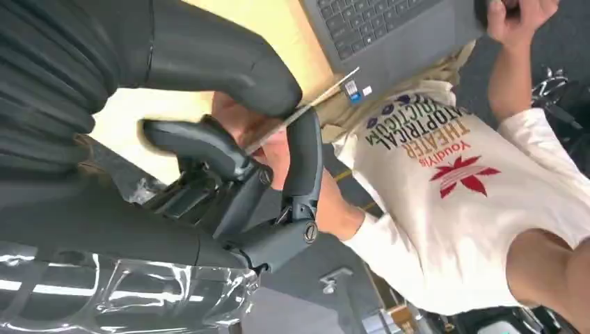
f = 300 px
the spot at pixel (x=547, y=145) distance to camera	61.4 cm
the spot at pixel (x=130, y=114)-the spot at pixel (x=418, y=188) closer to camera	The spot at pixel (x=130, y=114)
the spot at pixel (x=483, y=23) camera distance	47.9 cm
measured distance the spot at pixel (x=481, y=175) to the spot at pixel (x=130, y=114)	63.9 cm
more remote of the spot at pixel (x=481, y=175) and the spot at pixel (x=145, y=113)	The spot at pixel (x=481, y=175)
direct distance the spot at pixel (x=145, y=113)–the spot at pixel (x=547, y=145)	75.4 cm
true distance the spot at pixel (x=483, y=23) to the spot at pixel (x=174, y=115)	50.2 cm
